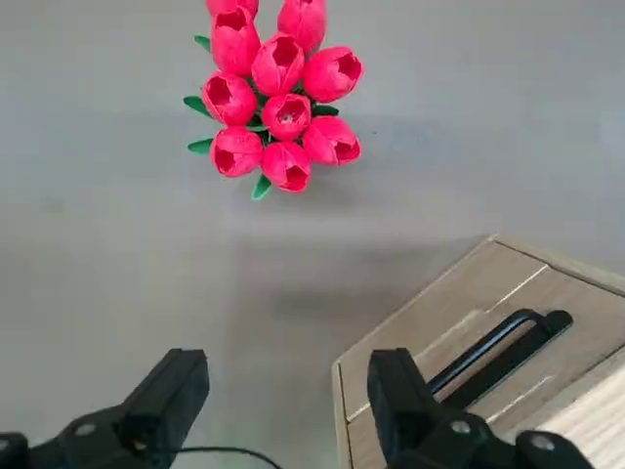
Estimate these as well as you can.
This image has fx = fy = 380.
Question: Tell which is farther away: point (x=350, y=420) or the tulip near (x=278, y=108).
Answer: I think point (x=350, y=420).

